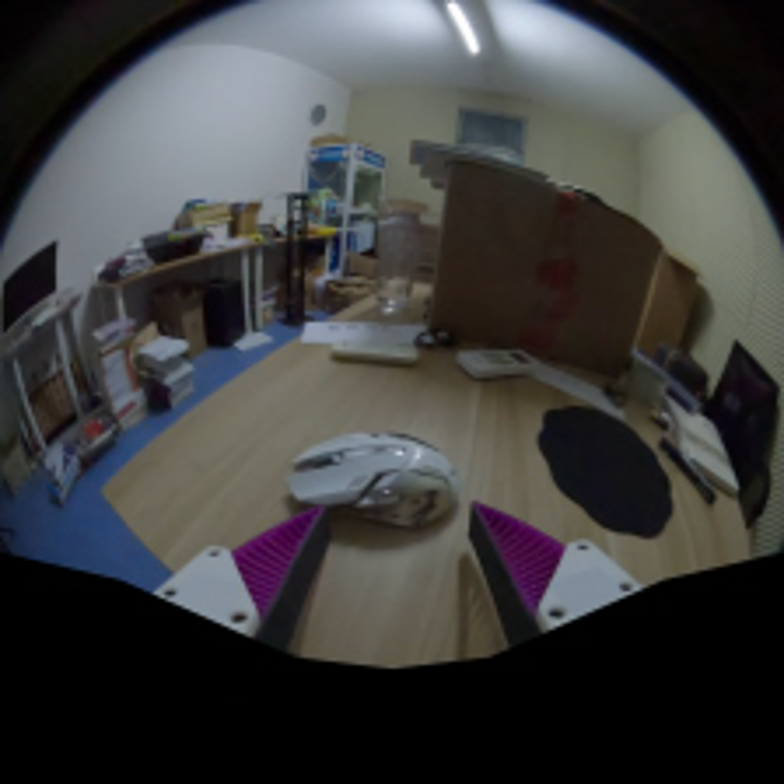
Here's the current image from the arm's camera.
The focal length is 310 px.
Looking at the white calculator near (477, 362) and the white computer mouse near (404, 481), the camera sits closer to the white computer mouse.
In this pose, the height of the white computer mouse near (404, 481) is 0.040 meters.
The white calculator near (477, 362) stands 0.019 meters high.
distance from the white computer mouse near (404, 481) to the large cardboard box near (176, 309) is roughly 2.125 meters
